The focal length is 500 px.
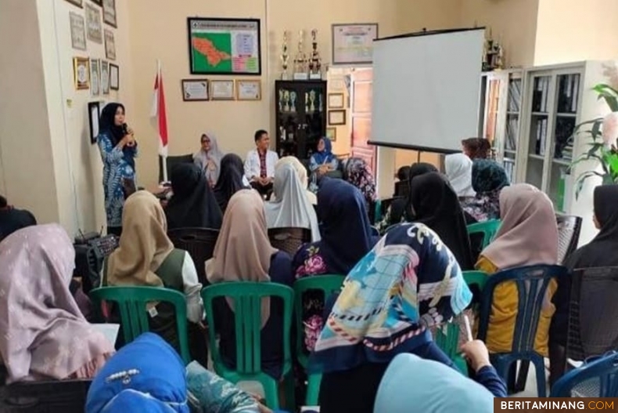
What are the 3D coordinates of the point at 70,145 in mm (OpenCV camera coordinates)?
(-1840, -471, 3834)

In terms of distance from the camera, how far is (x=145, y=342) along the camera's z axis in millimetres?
1025

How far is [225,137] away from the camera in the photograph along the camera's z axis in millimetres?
6598

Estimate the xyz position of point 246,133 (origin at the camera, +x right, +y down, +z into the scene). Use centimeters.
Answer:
(-84, -97, 664)

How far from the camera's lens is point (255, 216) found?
2.20 metres

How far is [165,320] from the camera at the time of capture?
6.63 ft

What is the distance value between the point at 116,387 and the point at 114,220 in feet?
12.3

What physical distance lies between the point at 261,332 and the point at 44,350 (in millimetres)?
830

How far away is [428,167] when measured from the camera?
352cm

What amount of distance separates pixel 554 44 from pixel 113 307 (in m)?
4.75

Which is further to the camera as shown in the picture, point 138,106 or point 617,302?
point 138,106

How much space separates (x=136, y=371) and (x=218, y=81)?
5.95 meters

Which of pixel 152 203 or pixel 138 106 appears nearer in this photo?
pixel 152 203

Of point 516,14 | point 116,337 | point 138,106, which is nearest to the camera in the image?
point 116,337

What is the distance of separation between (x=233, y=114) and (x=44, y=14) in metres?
3.33

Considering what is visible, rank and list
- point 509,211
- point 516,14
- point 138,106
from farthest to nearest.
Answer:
1. point 138,106
2. point 516,14
3. point 509,211

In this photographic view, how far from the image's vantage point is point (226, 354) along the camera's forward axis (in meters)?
2.13

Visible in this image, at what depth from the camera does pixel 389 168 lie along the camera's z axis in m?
7.07

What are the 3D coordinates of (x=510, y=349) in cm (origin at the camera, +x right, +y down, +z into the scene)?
(89, 63, 219)

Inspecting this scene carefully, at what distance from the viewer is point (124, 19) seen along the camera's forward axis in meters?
6.04

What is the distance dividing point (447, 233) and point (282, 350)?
3.32ft

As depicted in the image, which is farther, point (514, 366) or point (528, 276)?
point (514, 366)

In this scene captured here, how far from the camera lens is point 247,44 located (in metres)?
6.44
